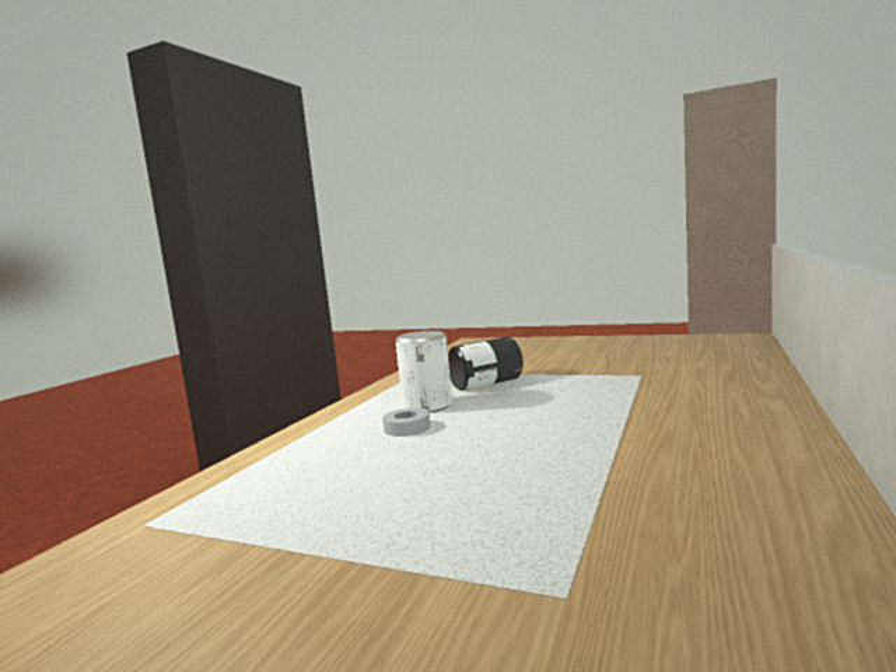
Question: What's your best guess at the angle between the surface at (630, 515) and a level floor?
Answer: 0 degrees

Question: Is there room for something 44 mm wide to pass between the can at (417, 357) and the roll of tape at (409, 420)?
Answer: no

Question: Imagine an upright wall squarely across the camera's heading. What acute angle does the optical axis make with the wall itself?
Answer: 80 degrees

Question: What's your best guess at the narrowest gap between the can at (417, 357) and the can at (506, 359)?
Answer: 37 mm

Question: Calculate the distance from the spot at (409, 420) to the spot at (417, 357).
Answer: 107 mm

